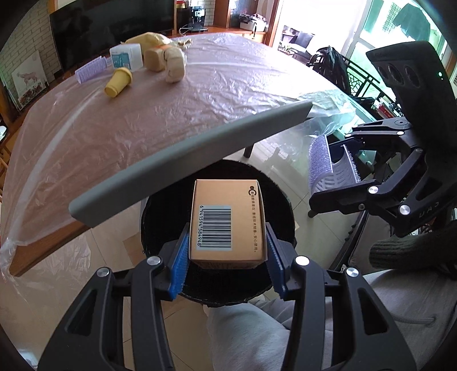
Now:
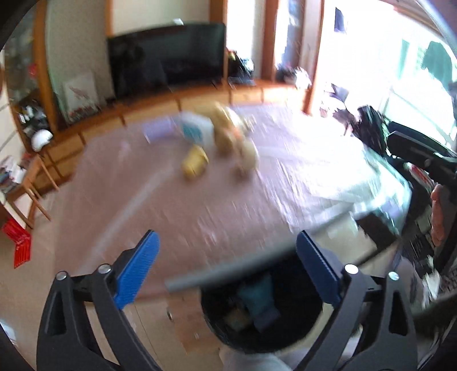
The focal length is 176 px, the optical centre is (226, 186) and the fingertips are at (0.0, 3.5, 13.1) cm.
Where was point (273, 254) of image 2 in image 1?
[197, 143]
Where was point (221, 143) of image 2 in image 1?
[149, 61]
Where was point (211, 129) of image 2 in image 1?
[140, 52]
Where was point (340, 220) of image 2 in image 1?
[294, 113]
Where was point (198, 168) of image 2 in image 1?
[120, 85]
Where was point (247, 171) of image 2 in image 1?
[176, 80]
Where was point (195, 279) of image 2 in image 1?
[96, 192]
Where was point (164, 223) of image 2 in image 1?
[80, 147]
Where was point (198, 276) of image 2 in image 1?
[99, 187]
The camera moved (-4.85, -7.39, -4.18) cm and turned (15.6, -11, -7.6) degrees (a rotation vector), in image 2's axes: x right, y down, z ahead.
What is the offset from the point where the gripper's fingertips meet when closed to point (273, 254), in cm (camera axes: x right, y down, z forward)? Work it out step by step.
Same point in image 1: (197, 143)
Lens distortion: too large to triangulate
Estimated depth: about 19.1 cm
Right of the camera: about 5.6 cm
Down from the camera: about 8.0 cm
From the fingertips = (right, down, depth) - fingertips = (5.6, 8.0, 19.1) - (0.0, 3.5, 13.1) = (5.6, 4.5, 6.0) cm
Would closing now pinch that exact spot? no
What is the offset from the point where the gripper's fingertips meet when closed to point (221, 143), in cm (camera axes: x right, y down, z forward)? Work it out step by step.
Same point in image 1: (149, 61)
Lens distortion: too large to triangulate
Estimated depth: about 33.1 cm
Right of the camera: about -0.9 cm
Down from the camera: about -8.3 cm
From the fingertips = (right, down, depth) - fingertips = (-0.9, -8.3, 33.1) - (0.0, 3.5, 13.1) = (-0.9, -11.8, 20.0) cm
Would closing now pinch that exact spot? no
